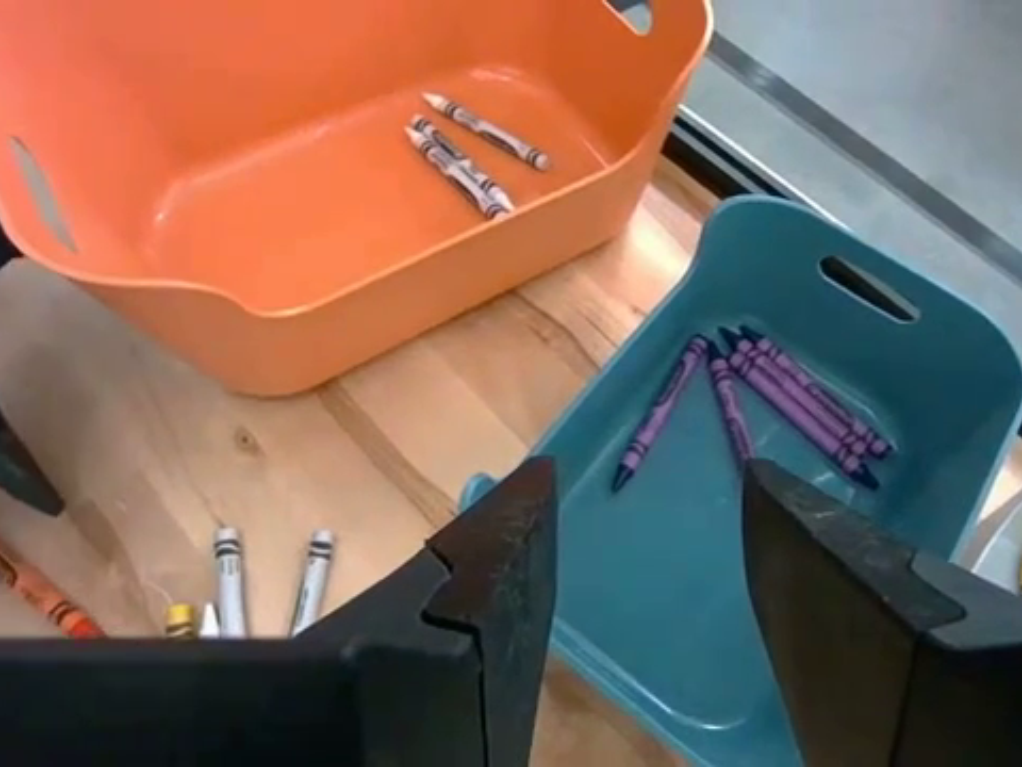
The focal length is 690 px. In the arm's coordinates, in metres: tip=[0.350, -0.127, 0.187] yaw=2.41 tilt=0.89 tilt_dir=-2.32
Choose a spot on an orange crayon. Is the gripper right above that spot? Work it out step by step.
Orange crayon: pixel (13, 572)
Going straight down, the gripper lands at: (613, 669)
Error right in the image ≈ -0.238 m
Error up in the image ≈ 0.032 m
Image right, in the arm's axes = (cos(yaw), sin(yaw)) = (cos(2.41), sin(2.41)) = (-0.744, 0.668)
Image up, in the arm's axes = (-sin(yaw), cos(yaw)) = (-0.668, -0.744)
Move = error right × image right + error up × image up = -0.238 × (-0.744, 0.668) + 0.032 × (-0.668, -0.744) = (0.156, -0.183) m
New position = tip + move = (0.350, -0.127) + (0.156, -0.183) = (0.506, -0.310) m
Distance to move = √(0.156² + (-0.183)²) = 0.240 m
Lined up (within 0.02 m)? 0.240 ≥ 0.02, so no
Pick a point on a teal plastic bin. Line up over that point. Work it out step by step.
Teal plastic bin: pixel (656, 631)
Going straight down, the gripper lands at: (613, 669)
Error right in the image ≈ 0.019 m
Error up in the image ≈ 0.015 m
Image right, in the arm's axes = (cos(yaw), sin(yaw)) = (cos(2.41), sin(2.41)) = (-0.744, 0.668)
Image up, in the arm's axes = (-sin(yaw), cos(yaw)) = (-0.668, -0.744)
Move = error right × image right + error up × image up = 0.019 × (-0.744, 0.668) + 0.015 × (-0.668, -0.744) = (-0.024, 0.002) m
New position = tip + move = (0.350, -0.127) + (-0.024, 0.002) = (0.326, -0.125) m
Distance to move = √((-0.024)² + 0.002²) = 0.024 m
Lined up before moving (within 0.02 m)? 0.024 ≥ 0.02, so no
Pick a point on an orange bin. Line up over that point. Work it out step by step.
Orange bin: pixel (211, 182)
Going straight down, the gripper lands at: (613, 669)
Error right in the image ≈ -0.216 m
Error up in the image ≈ 0.240 m
Image right, in the arm's axes = (cos(yaw), sin(yaw)) = (cos(2.41), sin(2.41)) = (-0.744, 0.668)
Image up, in the arm's axes = (-sin(yaw), cos(yaw)) = (-0.668, -0.744)
Move = error right × image right + error up × image up = -0.216 × (-0.744, 0.668) + 0.240 × (-0.668, -0.744) = (0.000, -0.323) m
New position = tip + move = (0.350, -0.127) + (0.000, -0.323) = (0.350, -0.450) m
Distance to move = √(0.000² + (-0.323)²) = 0.323 m
Lined up before moving (within 0.02 m)? 0.323 ≥ 0.02, so no
